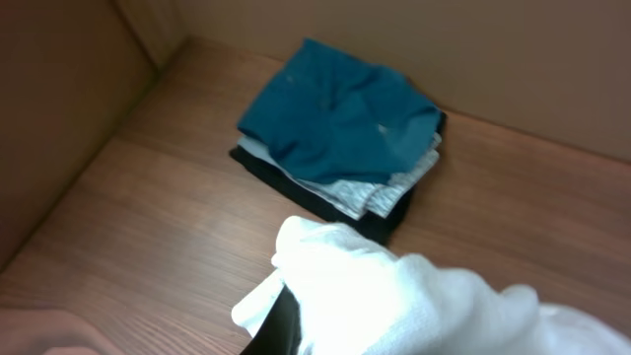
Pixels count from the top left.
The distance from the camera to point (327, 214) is 19.6 in.
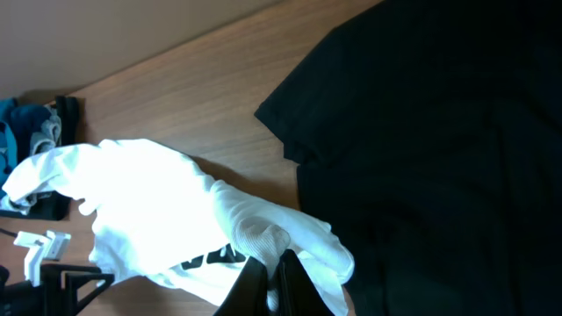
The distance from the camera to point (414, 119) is 13.9 in.
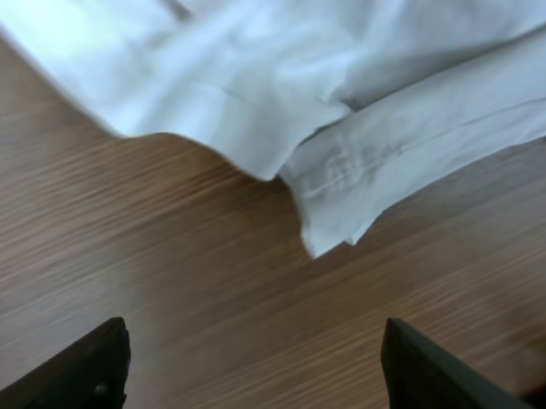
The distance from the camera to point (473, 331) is 11.5 in.
